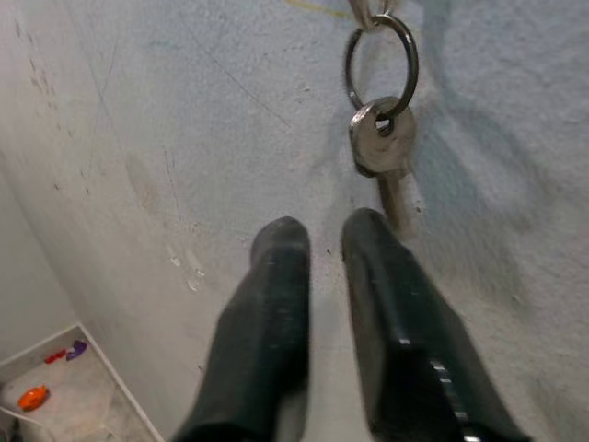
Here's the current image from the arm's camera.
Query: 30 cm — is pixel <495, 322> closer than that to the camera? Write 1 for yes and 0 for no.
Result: 1
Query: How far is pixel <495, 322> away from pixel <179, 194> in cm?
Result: 22.0 cm.
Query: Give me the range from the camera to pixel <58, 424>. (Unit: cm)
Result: 104.4 cm.
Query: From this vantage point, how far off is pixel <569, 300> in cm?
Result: 10.7 cm.
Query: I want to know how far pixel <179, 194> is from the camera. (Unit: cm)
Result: 27.4 cm.
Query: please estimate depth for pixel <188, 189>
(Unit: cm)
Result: 25.8 cm.
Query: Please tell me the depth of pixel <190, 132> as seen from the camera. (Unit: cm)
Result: 22.4 cm.
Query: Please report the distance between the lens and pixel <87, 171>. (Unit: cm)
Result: 43.1 cm.
